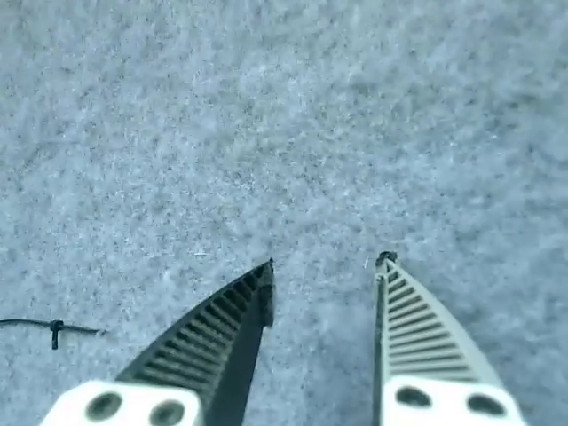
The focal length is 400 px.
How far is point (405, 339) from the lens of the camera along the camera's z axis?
9.2 centimetres

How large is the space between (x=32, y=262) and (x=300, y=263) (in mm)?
151

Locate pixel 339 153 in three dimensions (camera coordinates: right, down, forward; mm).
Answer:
(19, -20, 136)

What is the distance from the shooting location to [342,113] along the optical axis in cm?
13.5

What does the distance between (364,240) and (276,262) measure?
3.4 centimetres

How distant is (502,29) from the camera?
11.4 centimetres

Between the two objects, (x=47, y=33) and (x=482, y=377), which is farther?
(x=47, y=33)

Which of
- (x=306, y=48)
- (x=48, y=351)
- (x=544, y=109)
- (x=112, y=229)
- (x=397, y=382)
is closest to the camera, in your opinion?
(x=397, y=382)

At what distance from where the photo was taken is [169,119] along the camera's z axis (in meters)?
0.166

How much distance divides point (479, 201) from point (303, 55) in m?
0.076

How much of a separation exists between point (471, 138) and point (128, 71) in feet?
0.461

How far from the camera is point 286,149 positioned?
14.4 cm

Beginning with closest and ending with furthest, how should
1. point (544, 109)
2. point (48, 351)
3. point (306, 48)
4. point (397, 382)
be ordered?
1. point (397, 382)
2. point (544, 109)
3. point (306, 48)
4. point (48, 351)

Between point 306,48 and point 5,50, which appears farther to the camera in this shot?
point 5,50

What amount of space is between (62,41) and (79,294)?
121 mm

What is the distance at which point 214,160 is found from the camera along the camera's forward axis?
0.518 feet

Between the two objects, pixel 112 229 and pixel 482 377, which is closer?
pixel 482 377

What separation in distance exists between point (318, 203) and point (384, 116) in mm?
36

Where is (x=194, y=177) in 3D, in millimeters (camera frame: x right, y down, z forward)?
(-36, -14, 162)

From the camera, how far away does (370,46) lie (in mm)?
130

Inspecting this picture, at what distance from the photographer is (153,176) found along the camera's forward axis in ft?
0.561

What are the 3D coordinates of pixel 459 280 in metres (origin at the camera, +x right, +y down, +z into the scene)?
(0.053, 0.021, 0.122)

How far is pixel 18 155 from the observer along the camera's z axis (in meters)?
0.210
